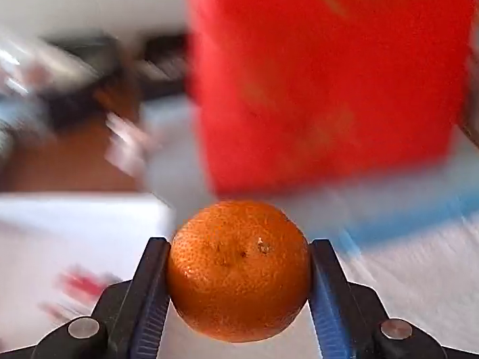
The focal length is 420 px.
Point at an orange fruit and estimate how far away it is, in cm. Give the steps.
Location: (236, 261)
Edge pixels: (166, 271), (310, 271)
Size in pixels = 310 − 166 = 144 px
Physical size ≈ 3.7 cm
Distance from the camera = focal length × physical size ÷ size in pixels = 420 × 3.7 ÷ 144 = 10.8 cm
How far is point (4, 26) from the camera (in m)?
0.662
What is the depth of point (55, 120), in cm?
50.3
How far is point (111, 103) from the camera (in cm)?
56.1
